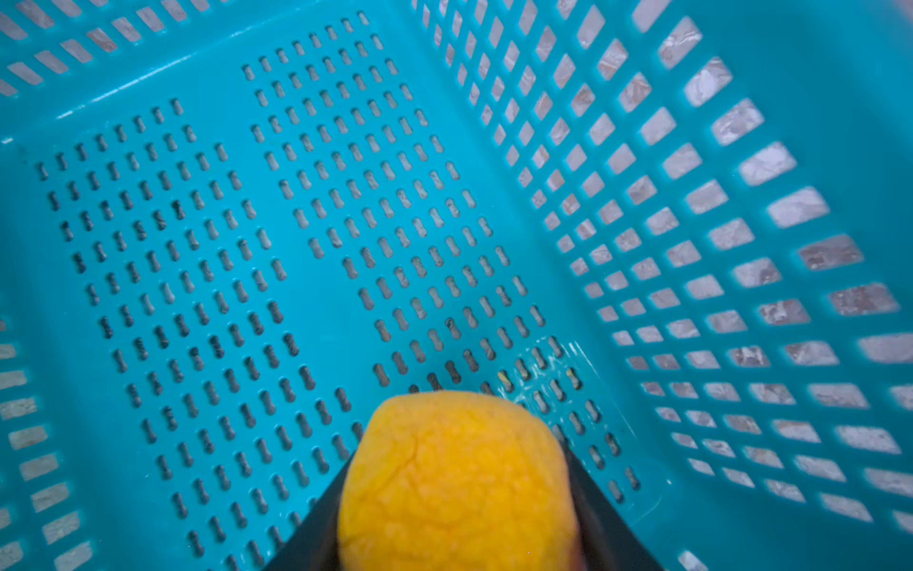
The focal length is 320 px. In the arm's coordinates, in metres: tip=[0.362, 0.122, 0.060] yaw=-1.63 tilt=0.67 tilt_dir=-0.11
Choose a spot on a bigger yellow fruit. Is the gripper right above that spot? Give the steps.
Bigger yellow fruit: pixel (458, 488)
Where the gripper would land: (455, 461)
Error right in the picture: about 0.000 m
Error up in the picture: about 0.005 m (measured parallel to the ground, though from here the point appears below the landing spot)
Picture right, in the arm's axes = (cos(yaw), sin(yaw)) = (cos(-1.63), sin(-1.63)) = (-0.059, -0.998)
Picture up, in the arm's axes = (-sin(yaw), cos(yaw)) = (0.998, -0.059)
Move = error right * picture right + error up * picture up = 0.000 * (-0.059, -0.998) + 0.005 * (0.998, -0.059) = (0.005, 0.000) m
New position = tip + move = (0.362, 0.122) + (0.005, 0.000) = (0.367, 0.122) m
Distance to move = sqrt(0.005^2 + 0.000^2) = 0.005 m
Lined up (within 0.02 m)? 0.005 < 0.02, so yes
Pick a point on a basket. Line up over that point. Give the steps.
Basket: pixel (581, 209)
Where the gripper would land: (455, 461)
Error right in the picture: about 0.048 m
Error up in the picture: about 0.077 m
Picture right, in the arm's axes = (cos(yaw), sin(yaw)) = (cos(-1.63), sin(-1.63)) = (-0.059, -0.998)
Picture up, in the arm's axes = (-sin(yaw), cos(yaw)) = (0.998, -0.059)
Move = error right * picture right + error up * picture up = 0.048 * (-0.059, -0.998) + 0.077 * (0.998, -0.059) = (0.074, -0.052) m
New position = tip + move = (0.362, 0.122) + (0.074, -0.052) = (0.436, 0.070) m
Distance to move = sqrt(0.074^2 + (-0.052)^2) = 0.090 m
Already lined up (within 0.02 m)? 0.090 >= 0.02, so no
